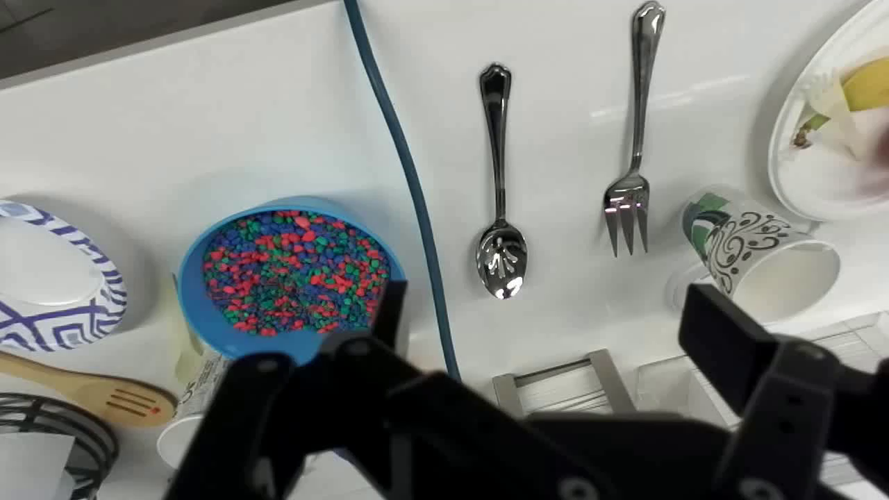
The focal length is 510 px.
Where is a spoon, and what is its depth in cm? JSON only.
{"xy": [501, 254], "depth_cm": 46.4}
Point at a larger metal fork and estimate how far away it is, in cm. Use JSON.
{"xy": [625, 203], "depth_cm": 46.3}
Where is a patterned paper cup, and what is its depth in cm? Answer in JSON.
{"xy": [773, 266], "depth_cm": 40.2}
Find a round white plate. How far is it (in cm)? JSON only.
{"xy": [831, 188], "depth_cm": 49.5}
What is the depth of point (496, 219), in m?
0.458
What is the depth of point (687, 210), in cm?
48.1
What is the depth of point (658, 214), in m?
0.485
